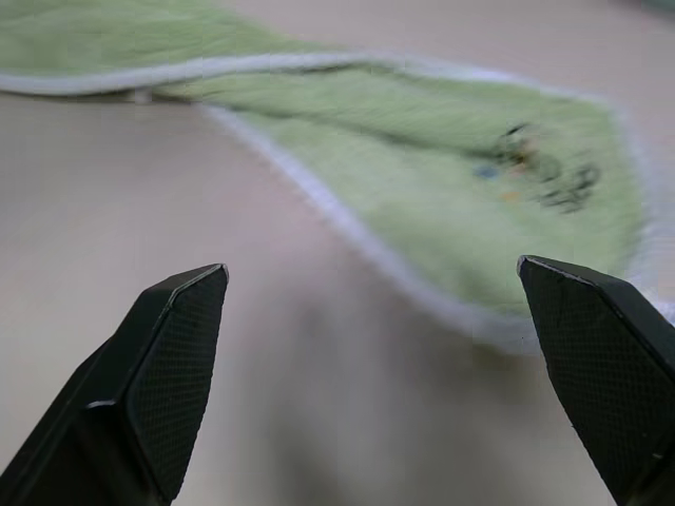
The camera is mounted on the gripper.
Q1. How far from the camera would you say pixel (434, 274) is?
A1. 15.9 centimeters

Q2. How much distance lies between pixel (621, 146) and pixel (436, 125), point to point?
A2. 9.9 centimeters

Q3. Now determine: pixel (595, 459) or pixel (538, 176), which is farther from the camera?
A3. pixel (538, 176)

